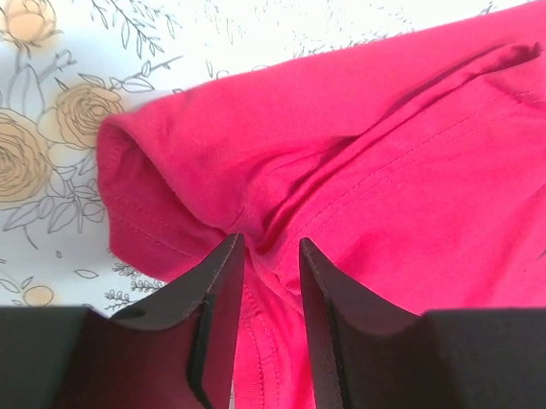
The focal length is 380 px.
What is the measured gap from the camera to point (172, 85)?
154mm

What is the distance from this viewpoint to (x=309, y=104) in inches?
6.06

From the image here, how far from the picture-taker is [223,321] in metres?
0.094

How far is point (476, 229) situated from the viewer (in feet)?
0.607

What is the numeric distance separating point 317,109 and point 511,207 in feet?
0.370

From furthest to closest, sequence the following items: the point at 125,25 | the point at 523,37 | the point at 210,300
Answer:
the point at 523,37
the point at 125,25
the point at 210,300

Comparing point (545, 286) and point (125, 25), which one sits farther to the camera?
point (545, 286)

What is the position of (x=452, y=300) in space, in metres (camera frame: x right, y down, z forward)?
(0.106, 0.057, 0.222)

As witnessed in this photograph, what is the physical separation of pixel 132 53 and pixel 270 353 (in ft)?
0.521

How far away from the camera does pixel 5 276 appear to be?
6.55 inches

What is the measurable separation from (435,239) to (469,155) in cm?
4.3

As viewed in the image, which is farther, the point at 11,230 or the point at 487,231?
the point at 487,231

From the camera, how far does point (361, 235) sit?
18.0 cm

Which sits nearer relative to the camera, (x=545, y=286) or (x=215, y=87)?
(x=215, y=87)

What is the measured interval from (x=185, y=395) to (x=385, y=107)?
143 millimetres

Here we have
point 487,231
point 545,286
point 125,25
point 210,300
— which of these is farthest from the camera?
point 545,286

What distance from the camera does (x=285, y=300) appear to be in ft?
0.618

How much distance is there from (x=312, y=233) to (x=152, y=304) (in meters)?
0.103

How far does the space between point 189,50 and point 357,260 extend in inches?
4.72

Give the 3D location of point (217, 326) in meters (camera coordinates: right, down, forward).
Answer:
(-0.012, 0.027, 0.085)

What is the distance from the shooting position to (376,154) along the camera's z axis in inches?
6.54

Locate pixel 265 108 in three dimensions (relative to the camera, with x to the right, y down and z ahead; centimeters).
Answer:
(-0.3, -3.9, 15.1)

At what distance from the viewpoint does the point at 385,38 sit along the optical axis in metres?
0.166
